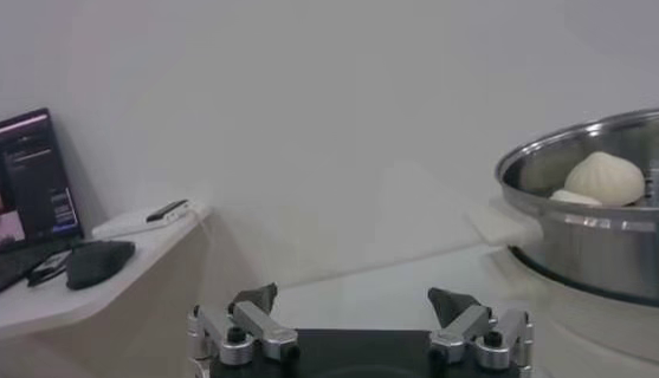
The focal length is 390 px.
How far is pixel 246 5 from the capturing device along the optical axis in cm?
65.5

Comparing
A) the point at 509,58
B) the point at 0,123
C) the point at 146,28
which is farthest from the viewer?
the point at 0,123

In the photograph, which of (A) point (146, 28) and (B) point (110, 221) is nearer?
(A) point (146, 28)

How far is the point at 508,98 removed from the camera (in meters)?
0.638

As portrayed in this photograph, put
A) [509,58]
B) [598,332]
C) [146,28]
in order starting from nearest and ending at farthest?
[598,332]
[509,58]
[146,28]

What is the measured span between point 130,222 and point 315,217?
12.83 inches

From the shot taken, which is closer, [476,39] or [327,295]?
[476,39]

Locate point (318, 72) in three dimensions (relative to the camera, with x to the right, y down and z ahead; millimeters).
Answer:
(-18, -198, 668)

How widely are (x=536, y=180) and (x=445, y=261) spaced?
28.3cm

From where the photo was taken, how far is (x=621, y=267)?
0.269 m

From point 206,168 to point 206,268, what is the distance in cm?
20.8

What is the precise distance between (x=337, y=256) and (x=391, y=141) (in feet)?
0.797

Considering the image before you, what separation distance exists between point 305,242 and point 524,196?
1.574ft

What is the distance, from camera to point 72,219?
0.743 meters

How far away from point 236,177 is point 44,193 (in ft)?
1.204

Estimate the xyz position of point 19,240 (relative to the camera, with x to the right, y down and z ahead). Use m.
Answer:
(-0.603, 0.100, 0.762)

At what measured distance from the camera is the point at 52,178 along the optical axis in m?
0.739

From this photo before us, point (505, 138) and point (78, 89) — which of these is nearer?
point (505, 138)

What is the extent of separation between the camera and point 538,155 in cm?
44.5

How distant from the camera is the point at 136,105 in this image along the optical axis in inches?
28.38

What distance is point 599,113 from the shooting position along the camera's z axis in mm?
624

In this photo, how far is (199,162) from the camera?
734 millimetres

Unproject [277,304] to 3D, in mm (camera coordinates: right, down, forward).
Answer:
(-98, 217, 731)
